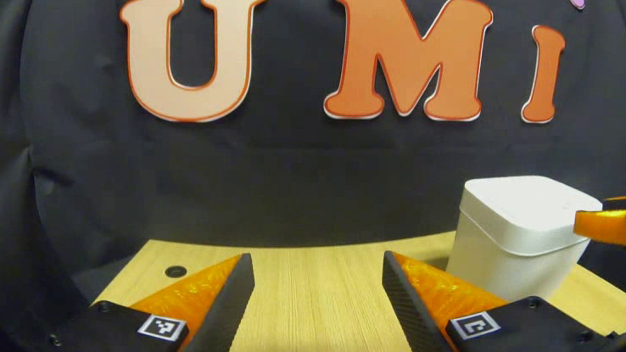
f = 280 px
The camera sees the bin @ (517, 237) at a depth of 23.9cm.
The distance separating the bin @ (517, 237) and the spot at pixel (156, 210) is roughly 66.5cm.
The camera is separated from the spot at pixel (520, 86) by 50.3cm.
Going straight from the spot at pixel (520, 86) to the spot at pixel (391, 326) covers 67.5cm.
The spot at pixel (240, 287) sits 13.1cm from the camera.
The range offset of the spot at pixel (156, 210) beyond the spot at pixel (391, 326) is 16.0cm.
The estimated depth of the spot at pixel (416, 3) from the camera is 40.3cm.
